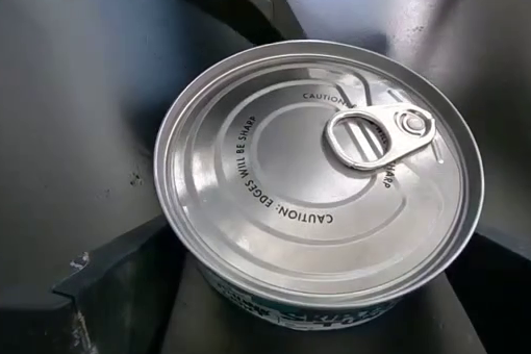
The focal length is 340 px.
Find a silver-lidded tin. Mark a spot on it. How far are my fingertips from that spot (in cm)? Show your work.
Where the fingertips would meet: at (319, 230), depth ≈ 10.9 cm
Silver-lidded tin: at (320, 231), depth ≈ 7.7 cm
Forward = object depth - fingertip depth = 7.7 - 10.9 = -3.2 cm
Right of the fingertips ≈ -0.3 cm
Down from the fingertips ≈ -0.5 cm
Straight-line distance = √(forward² + right² + down²) = √((-3.2)² + (-0.3)² + (-0.5)²) = 3.3 cm
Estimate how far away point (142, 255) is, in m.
0.08
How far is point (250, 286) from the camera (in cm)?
7.1
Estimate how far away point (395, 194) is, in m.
0.08
